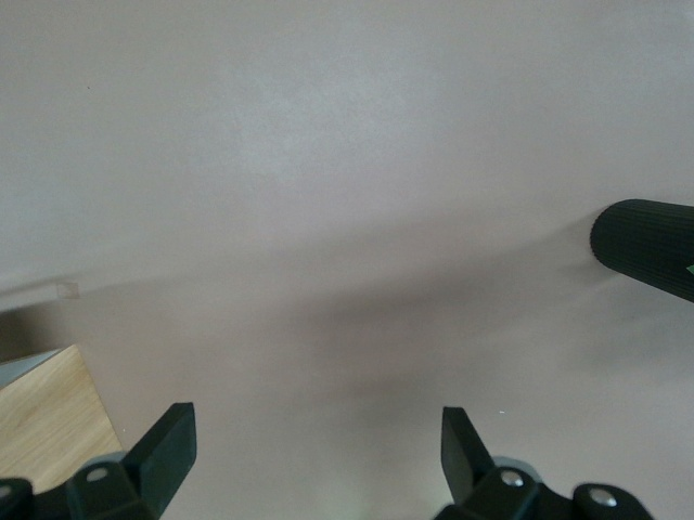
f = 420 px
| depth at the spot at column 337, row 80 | 0.496 metres |
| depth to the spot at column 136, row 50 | 0.488 metres |
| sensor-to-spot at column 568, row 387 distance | 0.589 metres |
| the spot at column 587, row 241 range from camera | 0.540 metres |
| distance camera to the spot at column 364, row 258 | 0.545 metres |
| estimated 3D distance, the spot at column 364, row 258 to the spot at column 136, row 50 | 0.369 metres |
